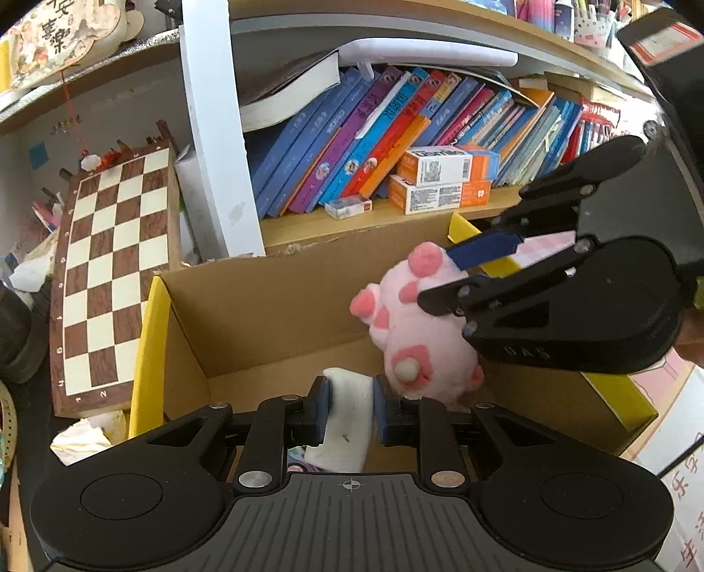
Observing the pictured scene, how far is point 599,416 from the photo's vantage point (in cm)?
14.0

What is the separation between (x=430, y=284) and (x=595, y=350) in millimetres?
123

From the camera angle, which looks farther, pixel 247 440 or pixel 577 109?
pixel 577 109

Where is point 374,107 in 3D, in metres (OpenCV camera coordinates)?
(0.027, -0.251, 0.367)

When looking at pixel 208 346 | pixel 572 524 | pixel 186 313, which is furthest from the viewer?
pixel 208 346

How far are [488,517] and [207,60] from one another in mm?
329

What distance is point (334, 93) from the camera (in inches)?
13.58

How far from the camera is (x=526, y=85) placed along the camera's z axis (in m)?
0.466

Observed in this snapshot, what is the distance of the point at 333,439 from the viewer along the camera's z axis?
14.0 centimetres

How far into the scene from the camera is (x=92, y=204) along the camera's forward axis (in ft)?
0.865

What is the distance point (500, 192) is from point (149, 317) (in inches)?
20.95

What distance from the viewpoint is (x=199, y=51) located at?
195 mm

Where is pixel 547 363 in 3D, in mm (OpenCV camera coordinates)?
(67, 21, 98)

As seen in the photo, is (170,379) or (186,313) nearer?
(170,379)

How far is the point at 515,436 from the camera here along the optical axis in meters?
0.078

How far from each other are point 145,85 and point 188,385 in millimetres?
513

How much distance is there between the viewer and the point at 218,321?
0.788 feet
